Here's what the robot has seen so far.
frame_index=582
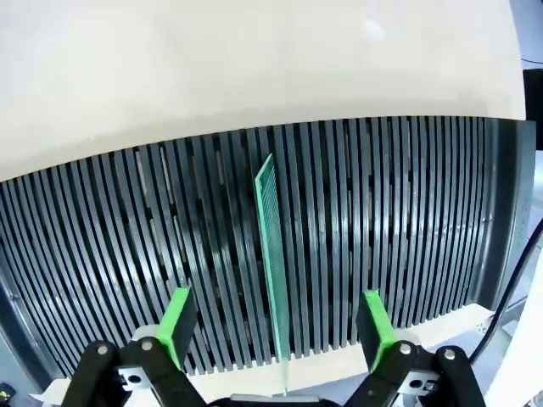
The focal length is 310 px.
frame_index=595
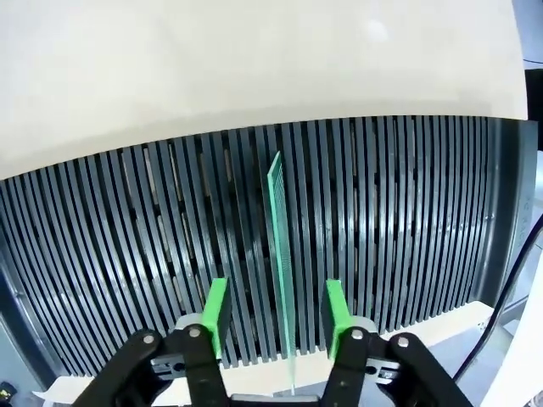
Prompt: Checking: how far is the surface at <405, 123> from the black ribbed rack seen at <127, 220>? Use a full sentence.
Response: The 3D distance between the surface at <405, 123> and the black ribbed rack seen at <127, 220> comes to 19.4cm.

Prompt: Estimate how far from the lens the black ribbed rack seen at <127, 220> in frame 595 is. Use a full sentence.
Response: The scene depth at the black ribbed rack seen at <127, 220> in frame 595 is 17.4cm.

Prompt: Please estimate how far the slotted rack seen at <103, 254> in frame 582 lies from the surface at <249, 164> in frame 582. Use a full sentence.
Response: Measured in 3D, the distance from the slotted rack seen at <103, 254> in frame 582 to the surface at <249, 164> in frame 582 is 11.2cm.

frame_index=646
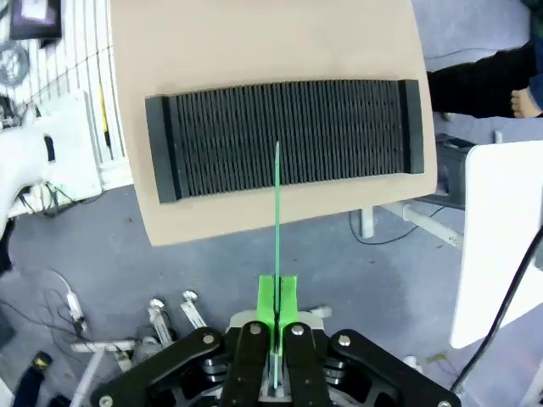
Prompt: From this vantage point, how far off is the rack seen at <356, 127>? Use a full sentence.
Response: The distance from the camera to the rack seen at <356, 127> is 51.6cm.

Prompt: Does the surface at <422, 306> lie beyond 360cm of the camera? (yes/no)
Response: no

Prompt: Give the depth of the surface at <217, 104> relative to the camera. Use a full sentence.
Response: The z-distance from the camera to the surface at <217, 104> is 48.0cm.

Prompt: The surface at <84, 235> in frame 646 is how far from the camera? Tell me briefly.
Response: The surface at <84, 235> in frame 646 sits 143.3cm from the camera.

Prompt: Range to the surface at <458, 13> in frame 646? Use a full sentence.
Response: Looking through the camera, the surface at <458, 13> in frame 646 is about 128.5cm away.

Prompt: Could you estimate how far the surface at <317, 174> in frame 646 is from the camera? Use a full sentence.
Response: Relative to the camera, the surface at <317, 174> in frame 646 sits at a depth of 52.9cm.

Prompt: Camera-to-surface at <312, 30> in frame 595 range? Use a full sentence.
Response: From the lens, the surface at <312, 30> in frame 595 is about 17.8cm away.

